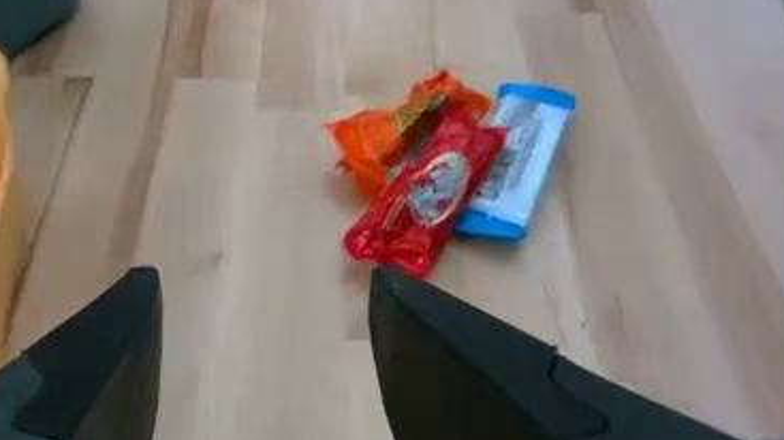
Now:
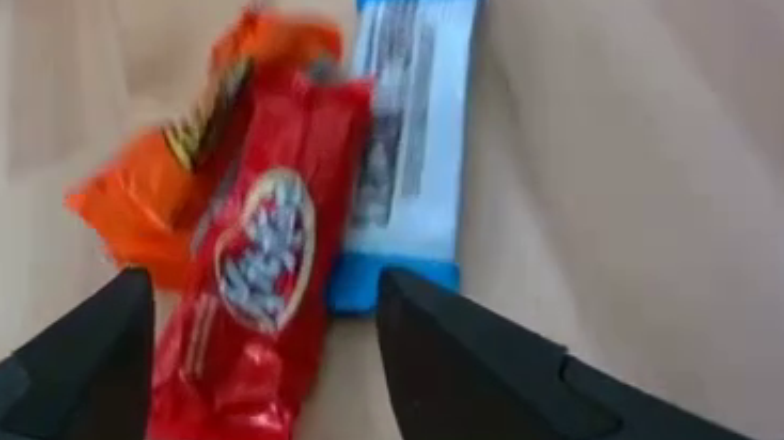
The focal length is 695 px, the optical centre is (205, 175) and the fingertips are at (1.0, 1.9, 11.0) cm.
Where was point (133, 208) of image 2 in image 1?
[362, 143]
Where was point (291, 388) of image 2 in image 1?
[431, 253]
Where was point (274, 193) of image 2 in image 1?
[449, 162]
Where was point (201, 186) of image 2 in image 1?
[403, 147]
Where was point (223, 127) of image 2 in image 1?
[424, 121]
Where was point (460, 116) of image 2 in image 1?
[546, 164]
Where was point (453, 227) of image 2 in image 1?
[529, 212]
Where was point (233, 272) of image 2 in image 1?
[418, 191]
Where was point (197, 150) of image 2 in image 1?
[408, 128]
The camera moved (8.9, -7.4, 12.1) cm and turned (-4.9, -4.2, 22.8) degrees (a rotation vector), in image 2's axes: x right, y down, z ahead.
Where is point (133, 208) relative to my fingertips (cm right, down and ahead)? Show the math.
In image 1: (362, 143)
Lens distortion: small
Without the rotation = (362, 143) rotated by (4.9, 4.2, -22.8) degrees = (380, 13)
Disparity in x = 380 - 133 = 247 px
Pixels from centre = 380 - 205 = 175 px
Depth = (focal length × move right - pixels from centre × move ahead) / disparity = (695 × 8.9 - 175 × 12.1) / 247 = (6185.5 - 2117.5) / 247 = 4068 / 247 = 16.5 cm
Right of the camera = (x - centre x) × depth / focal length = (133 - 205) × 16.5 / 695 = -1.7 cm
Down from the camera = (y - centre y) × depth / focal length = (208 - 175) × 16.5 / 695 = 0.8 cm
From the fingertips = (right, down, depth) - fingertips = (-1.7, 0.8, 16.5) - (1.0, 1.9, 11.0) = (-2.7, -1.1, 5.5) cm
Would the fingertips close on that exact spot? no
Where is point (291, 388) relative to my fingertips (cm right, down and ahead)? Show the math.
In image 1: (431, 253)
Lens distortion: small
Without the rotation = (431, 253) rotated by (4.9, 4.2, -22.8) degrees = (489, 90)
Disparity in y = 90 - 388 = -298 px
Pixels from centre = 90 - 175 = -85 px
Depth = (focal length × move down - pixels from centre × move ahead) / disparity = (695 × (-7.4) - (-85) × 12.1) / (-298) = (-5143 - (-1028.5)) / (-298) = -4114.5 / (-298) = 13.8 cm
Right of the camera = (x - centre x) × depth / focal length = (291 - 205) × 13.8 / 695 = 1.7 cm
Down from the camera = (y - centre y) × depth / focal length = (388 - 175) × 13.8 / 695 = 4.2 cm
From the fingertips = (right, down, depth) - fingertips = (1.7, 4.2, 13.8) - (1.0, 1.9, 11.0) = (0.7, 2.3, 2.8) cm
Would the fingertips close on that exact spot? no
